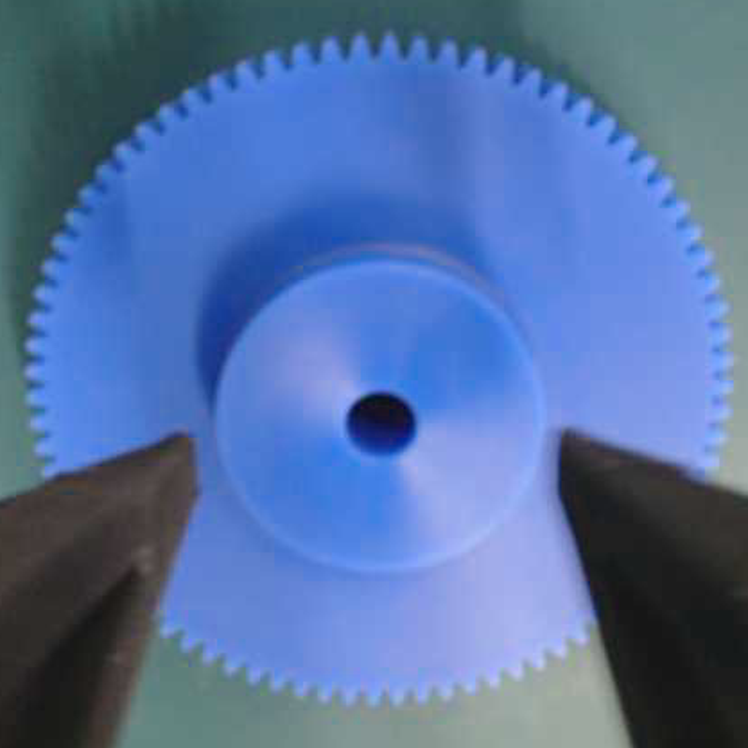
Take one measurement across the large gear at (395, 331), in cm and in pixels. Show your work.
Real size: about 12.6 cm
Opposite edges: (169, 632), (575, 93)
Size in pixels = sqrt((575 - 169)^2 + (632 - 93)^2) = 675 px
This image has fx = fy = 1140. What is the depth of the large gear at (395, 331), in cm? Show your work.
Distance from the camera = focal length * real size / size in pixels = 1140 * 12.6 / 675 = 21.3 cm
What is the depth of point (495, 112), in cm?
19.2
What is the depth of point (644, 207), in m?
0.20
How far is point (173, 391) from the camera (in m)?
0.21
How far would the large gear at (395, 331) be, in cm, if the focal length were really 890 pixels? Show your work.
Distance from the camera = focal length * real size / size in pixels = 890 * 12.6 / 675 = 16.6 cm
